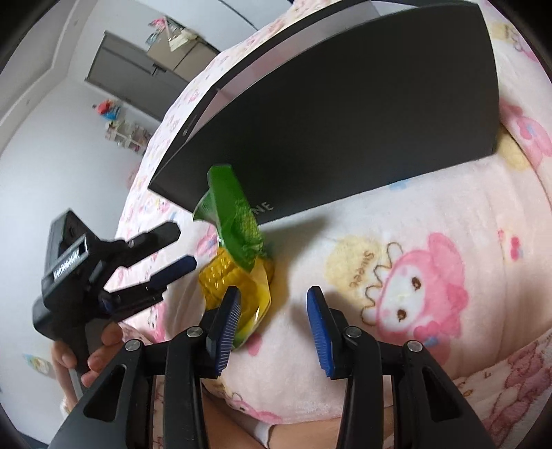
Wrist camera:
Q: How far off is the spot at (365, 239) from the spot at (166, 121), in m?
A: 1.299
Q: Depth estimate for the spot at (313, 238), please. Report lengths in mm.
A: 149
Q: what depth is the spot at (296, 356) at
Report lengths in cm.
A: 11.8
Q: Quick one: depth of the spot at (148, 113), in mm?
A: 2287
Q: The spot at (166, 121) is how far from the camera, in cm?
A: 100.5
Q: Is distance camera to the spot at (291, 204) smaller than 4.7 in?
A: No.
